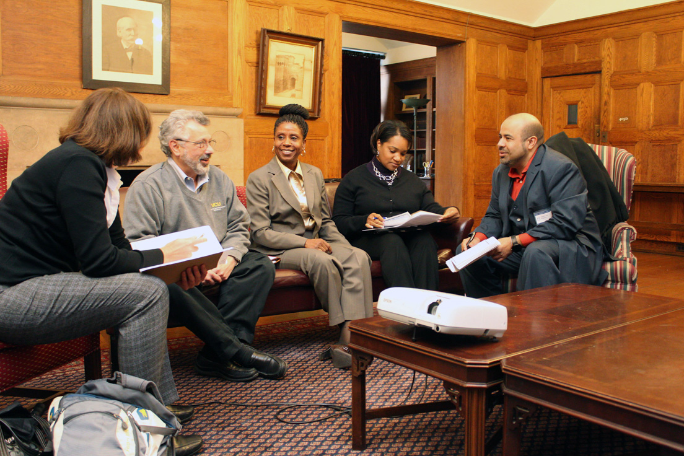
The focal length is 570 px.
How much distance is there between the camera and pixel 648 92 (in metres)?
6.61

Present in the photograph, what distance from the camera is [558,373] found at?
1.28m

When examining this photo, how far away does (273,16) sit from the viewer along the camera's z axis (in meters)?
5.38

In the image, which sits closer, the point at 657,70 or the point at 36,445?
the point at 36,445

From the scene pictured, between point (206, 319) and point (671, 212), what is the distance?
5.93 metres

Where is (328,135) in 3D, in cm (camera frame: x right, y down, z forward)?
(-14, -95, 588)

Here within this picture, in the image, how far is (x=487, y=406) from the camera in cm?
145

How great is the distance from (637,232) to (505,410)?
243 inches

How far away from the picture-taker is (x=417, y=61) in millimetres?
9047

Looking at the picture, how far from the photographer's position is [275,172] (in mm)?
3068

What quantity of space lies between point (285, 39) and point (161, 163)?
10.4 feet

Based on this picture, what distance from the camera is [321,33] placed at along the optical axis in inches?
226

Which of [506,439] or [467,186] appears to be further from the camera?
[467,186]

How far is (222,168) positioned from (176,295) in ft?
9.47

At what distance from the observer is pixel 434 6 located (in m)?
6.62

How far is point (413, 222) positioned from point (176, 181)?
4.01 feet

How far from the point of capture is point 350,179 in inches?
133

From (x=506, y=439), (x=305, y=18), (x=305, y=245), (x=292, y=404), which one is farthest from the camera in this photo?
(x=305, y=18)

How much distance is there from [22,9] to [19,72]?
444 mm

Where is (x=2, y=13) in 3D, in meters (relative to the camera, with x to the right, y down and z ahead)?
(-2.39, -1.51, 4.03)

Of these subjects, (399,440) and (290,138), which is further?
(290,138)

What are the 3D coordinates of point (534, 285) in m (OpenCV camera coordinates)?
(0.92, 0.27, 2.74)

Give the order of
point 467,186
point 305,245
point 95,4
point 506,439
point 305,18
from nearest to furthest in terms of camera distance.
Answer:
point 506,439 → point 305,245 → point 95,4 → point 305,18 → point 467,186
